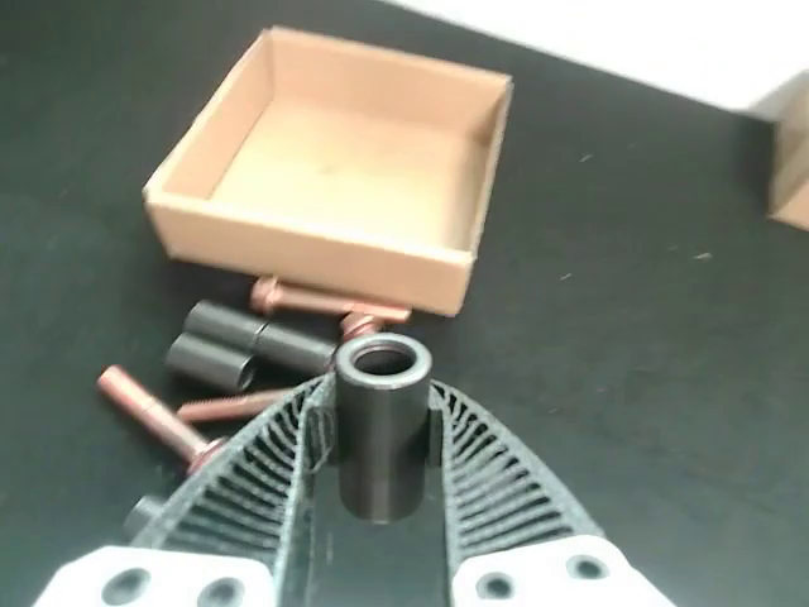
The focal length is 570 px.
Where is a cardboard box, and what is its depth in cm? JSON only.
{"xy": [317, 259], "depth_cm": 26.9}
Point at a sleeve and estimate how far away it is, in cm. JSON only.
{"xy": [381, 424], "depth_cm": 11.8}
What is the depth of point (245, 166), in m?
0.34
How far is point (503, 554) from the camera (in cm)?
7.8
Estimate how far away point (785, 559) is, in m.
0.23
